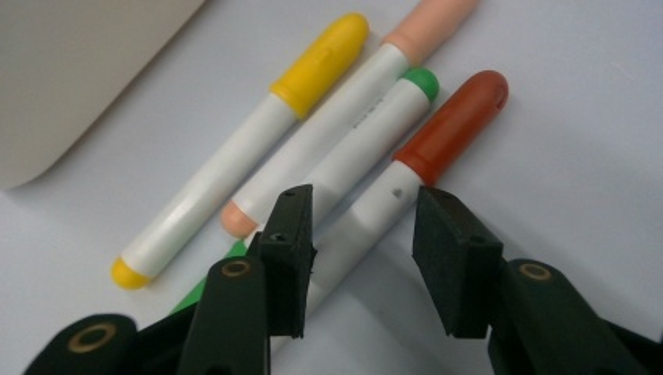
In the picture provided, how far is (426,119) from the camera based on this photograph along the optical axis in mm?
130

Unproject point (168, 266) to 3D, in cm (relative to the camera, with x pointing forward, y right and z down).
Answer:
(13.1, -6.3, 3.1)

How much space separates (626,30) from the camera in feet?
0.413

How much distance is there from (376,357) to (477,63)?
0.377 feet

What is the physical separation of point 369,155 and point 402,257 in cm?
3.7

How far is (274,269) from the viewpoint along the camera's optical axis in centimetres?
7.0

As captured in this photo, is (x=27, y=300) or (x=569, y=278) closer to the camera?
(x=569, y=278)

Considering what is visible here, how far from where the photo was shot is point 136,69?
0.486 ft

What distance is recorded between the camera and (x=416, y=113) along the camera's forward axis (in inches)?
4.75

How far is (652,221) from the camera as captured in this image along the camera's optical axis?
0.356 feet

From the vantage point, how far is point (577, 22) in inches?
5.12

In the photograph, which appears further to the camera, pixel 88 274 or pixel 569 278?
pixel 88 274

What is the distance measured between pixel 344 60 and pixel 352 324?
9.7cm

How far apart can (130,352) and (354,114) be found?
3.78 inches

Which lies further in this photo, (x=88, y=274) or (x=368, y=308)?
(x=88, y=274)

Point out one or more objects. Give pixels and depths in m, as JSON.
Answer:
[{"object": "green marker", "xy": [368, 144], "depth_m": 0.118}]

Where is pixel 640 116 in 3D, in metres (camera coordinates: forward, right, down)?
(0.117, 0.108, -0.025)

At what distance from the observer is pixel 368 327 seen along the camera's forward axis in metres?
0.114
